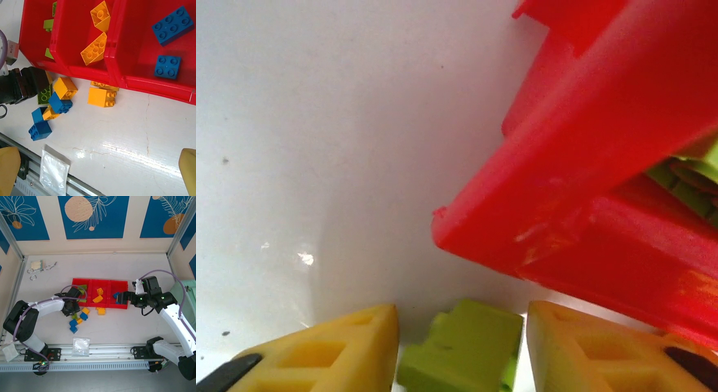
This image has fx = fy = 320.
**Question:** Robot, how far are your fingertips from the lime green lego at <465, 347>? Use mm.
**Answer:** 19 millimeters.

